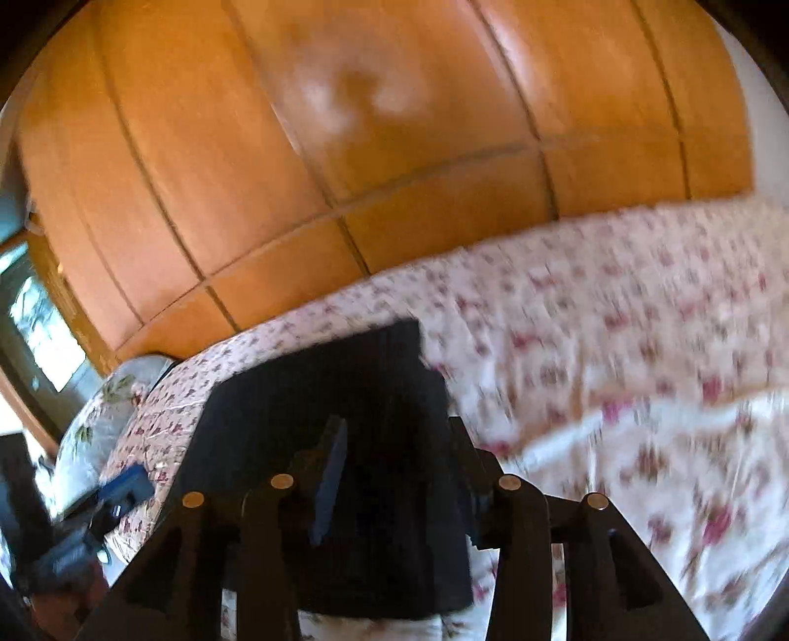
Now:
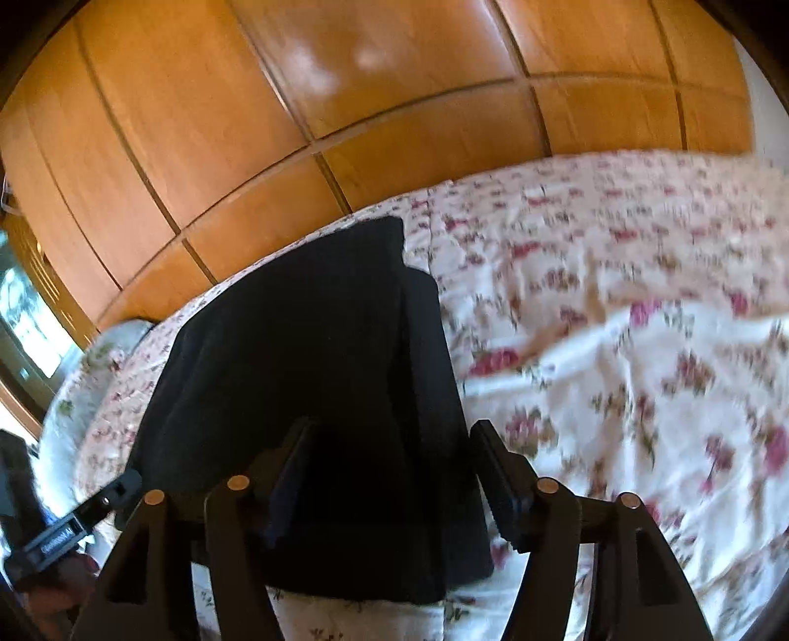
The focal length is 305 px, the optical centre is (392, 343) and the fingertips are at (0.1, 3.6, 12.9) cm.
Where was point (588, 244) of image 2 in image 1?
[580, 335]
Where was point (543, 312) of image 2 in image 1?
[533, 409]
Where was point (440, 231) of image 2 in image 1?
[453, 313]
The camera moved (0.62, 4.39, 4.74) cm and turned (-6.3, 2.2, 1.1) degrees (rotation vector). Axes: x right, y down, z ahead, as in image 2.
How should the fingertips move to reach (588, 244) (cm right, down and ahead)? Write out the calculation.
Same point in image 1: (580, 335)
Lens distortion: too large to triangulate
Depth ≈ 20.2 cm
Right of the camera ≈ 16.0 cm
Down from the camera ≈ -8.1 cm
From the fingertips = (right, down, depth) - fingertips = (16.0, -8.1, 20.2) - (0.1, 3.6, 12.9) = (15.9, -11.7, 7.3) cm
Between the fingers? no
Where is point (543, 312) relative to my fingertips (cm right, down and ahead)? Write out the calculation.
Same point in image 1: (533, 409)
Lens distortion: too large to triangulate
Depth ≈ 17.3 cm
Right of the camera ≈ 9.4 cm
Down from the camera ≈ -1.9 cm
From the fingertips = (right, down, depth) - fingertips = (9.4, -1.9, 17.3) - (0.1, 3.6, 12.9) = (9.3, -5.5, 4.4) cm
Between the fingers? no
